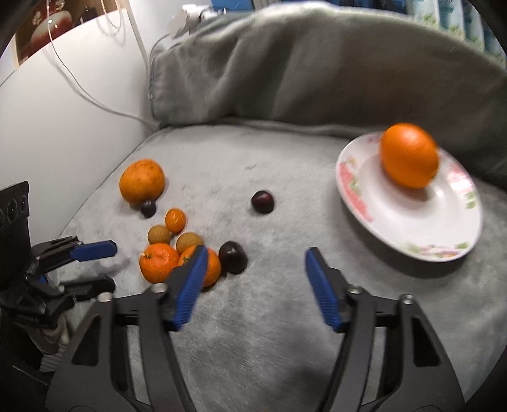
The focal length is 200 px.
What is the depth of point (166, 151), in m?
0.34
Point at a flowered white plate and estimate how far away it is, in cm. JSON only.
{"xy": [416, 216], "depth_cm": 14.3}
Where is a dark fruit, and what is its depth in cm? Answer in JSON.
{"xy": [233, 258], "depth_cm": 15.0}
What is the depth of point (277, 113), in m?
0.30
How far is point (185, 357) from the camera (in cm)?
10.8
